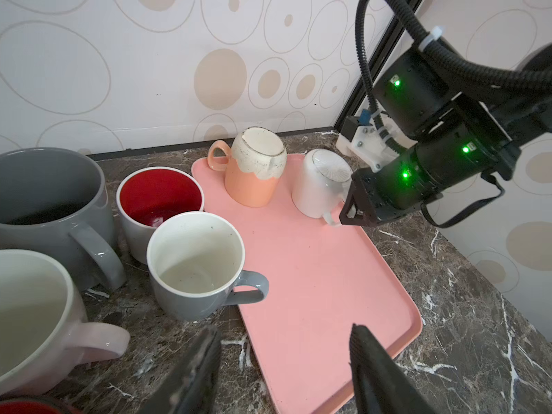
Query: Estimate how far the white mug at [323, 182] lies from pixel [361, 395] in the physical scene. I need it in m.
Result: about 0.31 metres
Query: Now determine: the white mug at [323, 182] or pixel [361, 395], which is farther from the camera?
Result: the white mug at [323, 182]
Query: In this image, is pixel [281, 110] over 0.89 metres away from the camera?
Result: no
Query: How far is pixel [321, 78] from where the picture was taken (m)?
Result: about 0.57 metres
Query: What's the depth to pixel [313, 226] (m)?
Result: about 0.41 metres
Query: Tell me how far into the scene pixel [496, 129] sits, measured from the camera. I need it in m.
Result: about 0.18 metres
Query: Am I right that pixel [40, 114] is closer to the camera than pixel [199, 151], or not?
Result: yes
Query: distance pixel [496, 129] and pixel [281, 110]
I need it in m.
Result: about 0.45 metres
